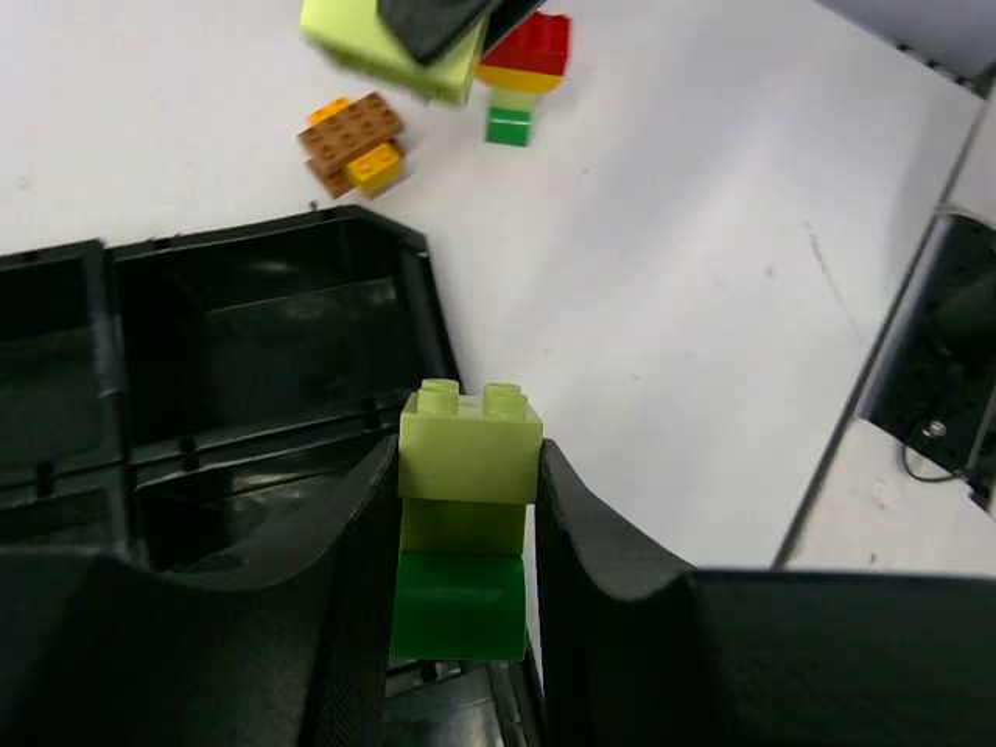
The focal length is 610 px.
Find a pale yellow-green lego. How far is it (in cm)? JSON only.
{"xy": [464, 447], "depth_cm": 13.6}
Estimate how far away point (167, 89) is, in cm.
43.9
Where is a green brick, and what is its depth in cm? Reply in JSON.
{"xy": [458, 603], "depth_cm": 13.7}
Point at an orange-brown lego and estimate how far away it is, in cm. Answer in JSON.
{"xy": [364, 125], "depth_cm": 40.3}
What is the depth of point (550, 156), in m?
0.46
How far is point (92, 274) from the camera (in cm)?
30.7
